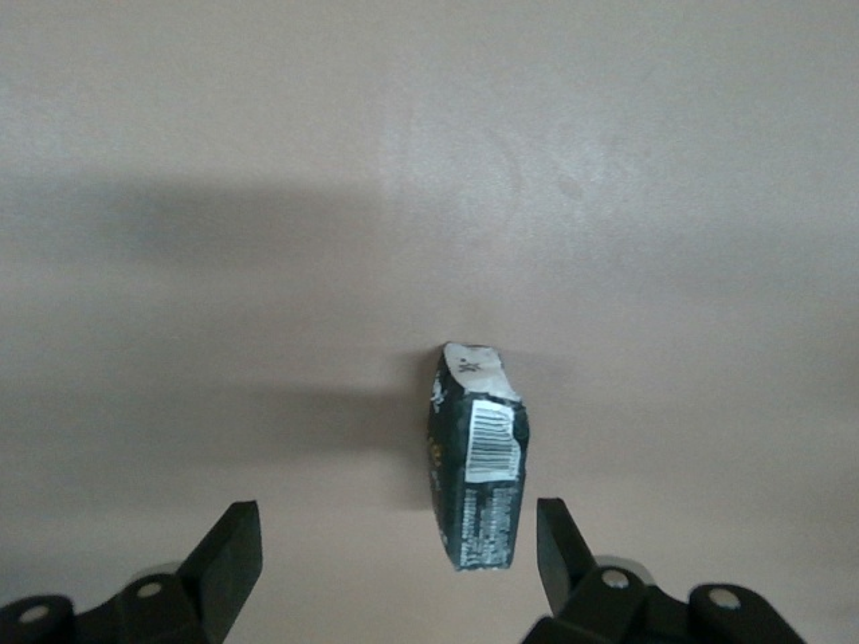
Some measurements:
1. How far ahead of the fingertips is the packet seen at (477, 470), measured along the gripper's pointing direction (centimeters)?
1.7 cm
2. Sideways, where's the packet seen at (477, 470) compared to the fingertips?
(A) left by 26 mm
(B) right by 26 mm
B
